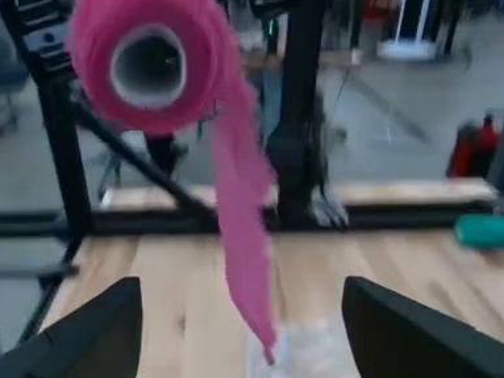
Relative to where the gripper currently aims, the pink fabric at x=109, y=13 lies 3.4 centimetres to the left and 6.8 centimetres up.
The remaining forward travel before the fingers are even with the pink fabric is 2.0 centimetres.
